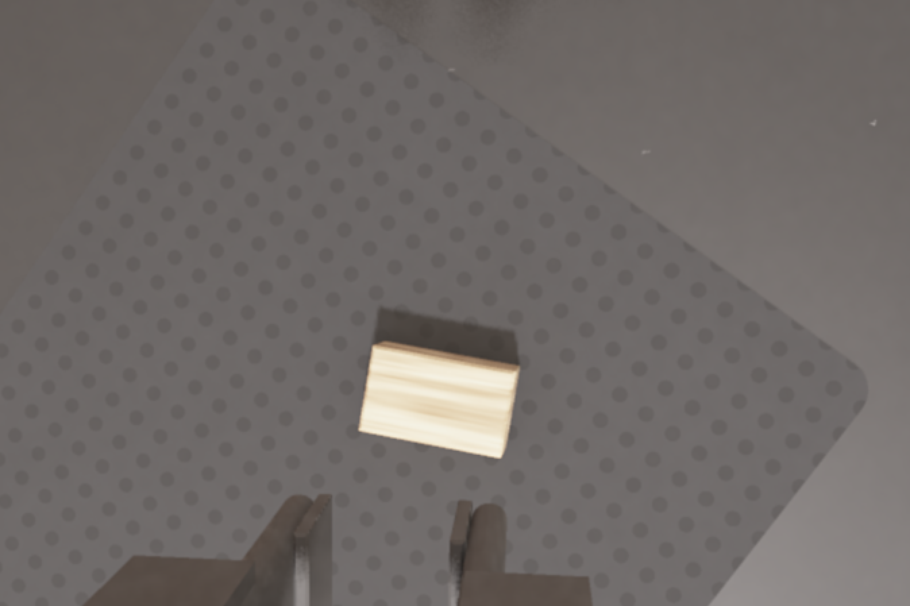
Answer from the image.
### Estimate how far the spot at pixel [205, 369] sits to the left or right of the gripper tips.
Left: 11.2 centimetres.

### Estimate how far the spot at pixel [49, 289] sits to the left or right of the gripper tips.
Left: 18.0 centimetres.

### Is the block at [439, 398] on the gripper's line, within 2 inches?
Yes.

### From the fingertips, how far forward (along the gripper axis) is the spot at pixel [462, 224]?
20.2 centimetres.

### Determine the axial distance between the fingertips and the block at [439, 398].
17.1 centimetres.

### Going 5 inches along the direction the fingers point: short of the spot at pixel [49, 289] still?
Yes.

